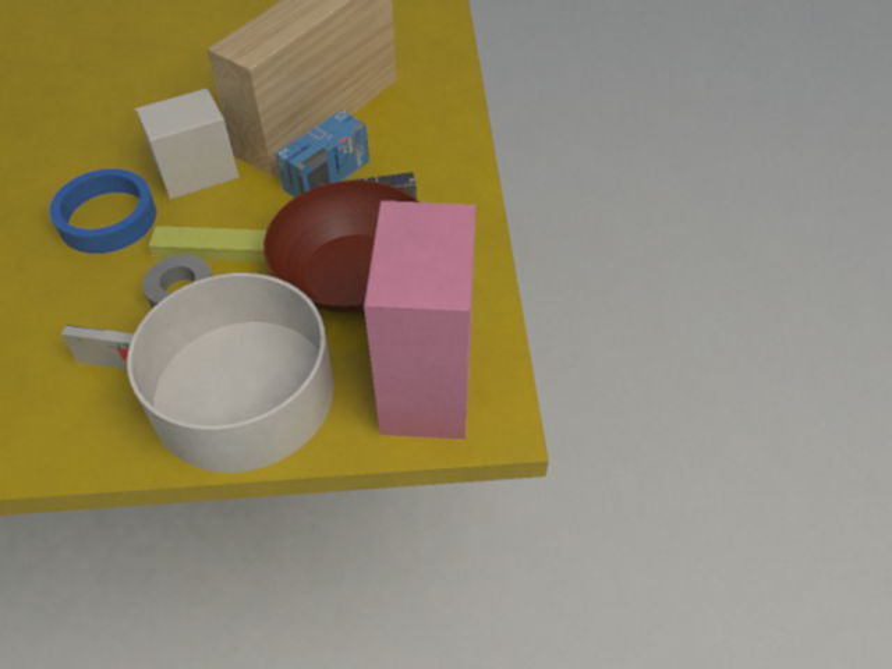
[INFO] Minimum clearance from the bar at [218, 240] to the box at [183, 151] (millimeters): 54
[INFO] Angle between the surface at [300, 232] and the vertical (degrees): 40
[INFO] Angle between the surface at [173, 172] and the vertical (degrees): 0
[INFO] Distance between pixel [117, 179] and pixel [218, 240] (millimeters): 141
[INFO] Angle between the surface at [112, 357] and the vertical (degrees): 0
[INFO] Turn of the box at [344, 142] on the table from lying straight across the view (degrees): 49
